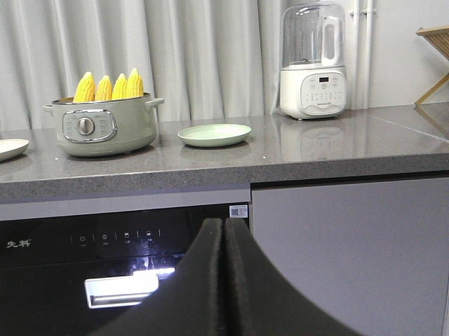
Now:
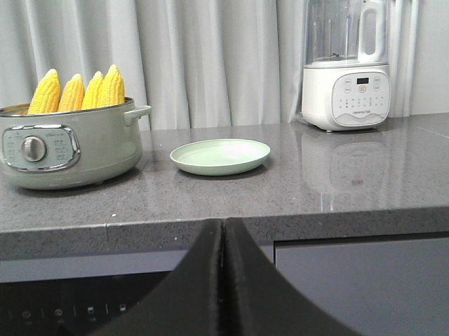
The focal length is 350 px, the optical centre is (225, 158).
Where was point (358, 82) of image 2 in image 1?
[320, 80]
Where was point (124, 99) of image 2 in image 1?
[143, 93]
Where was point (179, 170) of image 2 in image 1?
[185, 144]
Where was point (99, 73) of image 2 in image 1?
[122, 74]
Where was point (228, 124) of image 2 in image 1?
[221, 116]
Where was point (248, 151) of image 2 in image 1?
[234, 131]
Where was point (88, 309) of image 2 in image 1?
[125, 234]
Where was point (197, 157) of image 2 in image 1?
[197, 136]
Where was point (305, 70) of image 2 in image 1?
[282, 72]
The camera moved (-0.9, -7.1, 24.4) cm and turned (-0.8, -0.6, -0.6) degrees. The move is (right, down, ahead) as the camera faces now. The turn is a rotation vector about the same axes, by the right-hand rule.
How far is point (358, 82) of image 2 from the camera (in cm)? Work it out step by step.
In image 1: (320, 80)
Lens distortion: small
Corrected for the turn = (320, 80) rotated by (0.8, 0.6, 0.6) degrees = (325, 76)
Shift in x = 325 - 358 = -33 px
Pixels from centre = 325 - 225 = 100 px
Depth = (focal length · move right - pixels from centre · move ahead) / shift = (350 · (-0.9) - 100 · 24.4) / (-33) = (-315 - 2440) / (-33) = -2755 / (-33) = 83.5 cm
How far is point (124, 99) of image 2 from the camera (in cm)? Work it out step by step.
In image 1: (143, 93)
Lens distortion: small
Corrected for the turn = (143, 93) rotated by (0.8, 0.6, 0.6) degrees = (147, 87)
Shift in x = 147 - 124 = 23 px
Pixels from centre = 147 - 225 = -78 px
Depth = (focal length · move right - pixels from centre · move ahead) / shift = (350 · (-0.9) - (-78) · 24.4) / 23 = (-315 - (-1903.2)) / 23 = 1588.2 / 23 = 69.1 cm
